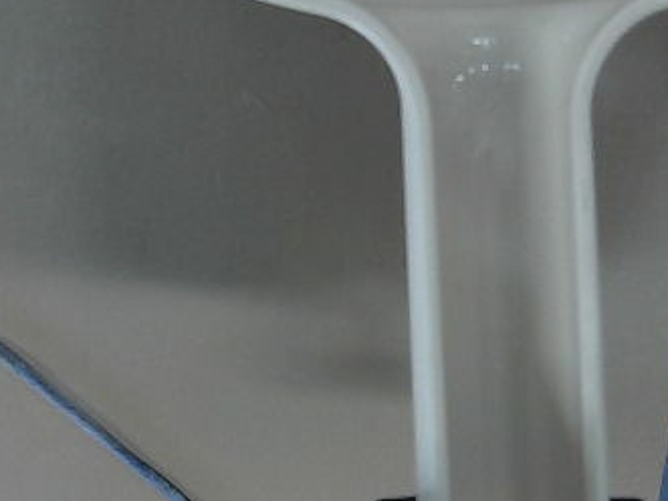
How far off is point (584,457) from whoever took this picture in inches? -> 5.7 in
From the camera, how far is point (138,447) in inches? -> 10.7 in
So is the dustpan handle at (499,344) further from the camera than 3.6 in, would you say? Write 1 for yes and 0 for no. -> 1
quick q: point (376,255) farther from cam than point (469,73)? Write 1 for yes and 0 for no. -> 1
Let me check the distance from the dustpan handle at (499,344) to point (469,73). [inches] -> 1.7 in
